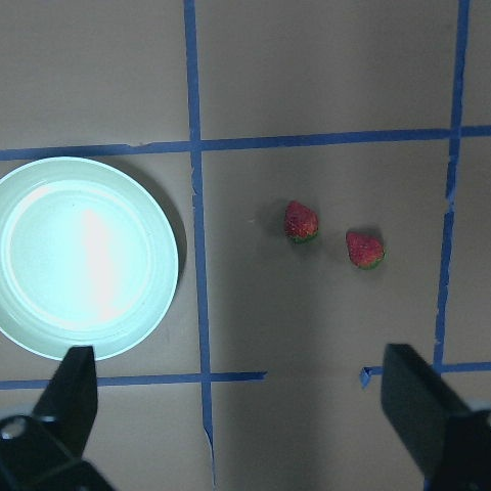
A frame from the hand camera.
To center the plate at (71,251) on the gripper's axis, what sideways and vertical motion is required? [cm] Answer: Left 14.6 cm and down 3.1 cm
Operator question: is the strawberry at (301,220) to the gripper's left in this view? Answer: No
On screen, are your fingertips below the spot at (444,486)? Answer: No
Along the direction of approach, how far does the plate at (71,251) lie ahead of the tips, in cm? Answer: 29.8 cm
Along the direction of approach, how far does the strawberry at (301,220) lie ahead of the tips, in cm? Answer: 28.0 cm
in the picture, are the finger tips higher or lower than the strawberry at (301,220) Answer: Lower
